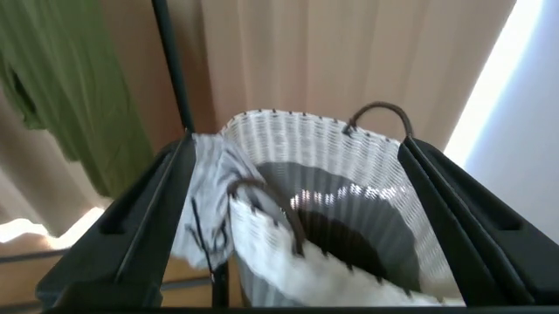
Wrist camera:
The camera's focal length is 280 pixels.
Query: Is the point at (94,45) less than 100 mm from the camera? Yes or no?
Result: No.
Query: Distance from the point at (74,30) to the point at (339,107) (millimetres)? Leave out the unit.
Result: 690
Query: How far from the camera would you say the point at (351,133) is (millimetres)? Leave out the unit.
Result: 610
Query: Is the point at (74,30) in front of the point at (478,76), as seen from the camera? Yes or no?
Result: Yes.
